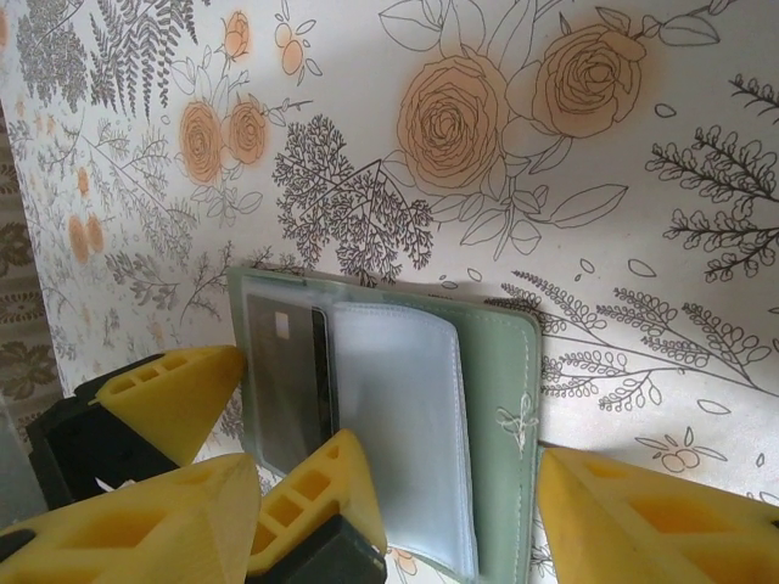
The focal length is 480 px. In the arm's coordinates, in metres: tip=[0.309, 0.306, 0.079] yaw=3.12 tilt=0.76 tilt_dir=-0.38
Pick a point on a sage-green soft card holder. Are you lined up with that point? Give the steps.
Sage-green soft card holder: pixel (499, 340)
Spot straight below the gripper: (541, 378)
Gap right in the image: about -0.013 m
Gap up in the image: about 0.010 m
Image right, in the arm's axes = (cos(yaw), sin(yaw)) = (cos(3.12), sin(3.12)) = (-1.000, 0.022)
Image up, in the arm's axes = (-sin(yaw), cos(yaw)) = (-0.022, -1.000)
Move = gap right * image right + gap up * image up = -0.013 * (-1.000, 0.022) + 0.010 * (-0.022, -1.000) = (0.013, -0.010) m
Goal = tip + move = (0.309, 0.306) + (0.013, -0.010) = (0.322, 0.296) m
Distance to move = sqrt(0.013^2 + (-0.010)^2) = 0.016 m
Lined up (within 0.02 m)? 0.016 < 0.02, so yes
